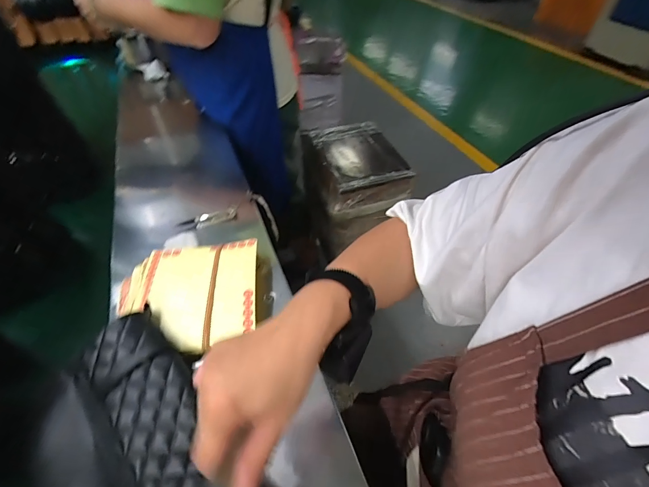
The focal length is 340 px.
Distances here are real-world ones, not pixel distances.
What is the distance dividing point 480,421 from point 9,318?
0.573m

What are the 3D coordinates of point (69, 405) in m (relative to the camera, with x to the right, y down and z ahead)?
(-0.260, 0.165, 0.349)

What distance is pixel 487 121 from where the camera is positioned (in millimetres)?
2545

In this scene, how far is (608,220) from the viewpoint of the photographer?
0.658 feet

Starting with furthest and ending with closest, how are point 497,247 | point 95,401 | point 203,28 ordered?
point 203,28 > point 95,401 > point 497,247

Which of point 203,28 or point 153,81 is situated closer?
point 203,28

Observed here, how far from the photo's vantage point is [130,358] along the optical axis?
0.367 metres

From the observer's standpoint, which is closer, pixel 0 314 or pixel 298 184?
pixel 0 314

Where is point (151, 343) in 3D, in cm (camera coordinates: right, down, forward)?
(-18.9, 11.0, 37.4)

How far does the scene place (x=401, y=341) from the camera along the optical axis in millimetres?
635

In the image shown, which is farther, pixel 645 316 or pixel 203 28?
pixel 203 28

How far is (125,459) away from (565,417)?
353 millimetres

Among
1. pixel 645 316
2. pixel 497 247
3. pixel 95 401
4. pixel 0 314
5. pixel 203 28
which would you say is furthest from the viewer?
pixel 203 28

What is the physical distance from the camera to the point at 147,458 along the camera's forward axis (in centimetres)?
31.0

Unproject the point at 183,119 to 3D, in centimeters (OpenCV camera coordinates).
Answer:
(-52.4, -46.0, 127.4)

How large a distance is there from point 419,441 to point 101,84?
5.118 ft

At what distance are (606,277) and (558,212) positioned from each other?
0.158 ft

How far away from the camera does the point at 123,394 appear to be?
35.0cm

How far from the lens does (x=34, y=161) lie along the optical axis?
0.607m

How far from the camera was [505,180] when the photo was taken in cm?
27.2

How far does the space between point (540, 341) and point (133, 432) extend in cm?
36.0

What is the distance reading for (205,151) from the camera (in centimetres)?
88.7

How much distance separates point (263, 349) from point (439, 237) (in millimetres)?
198
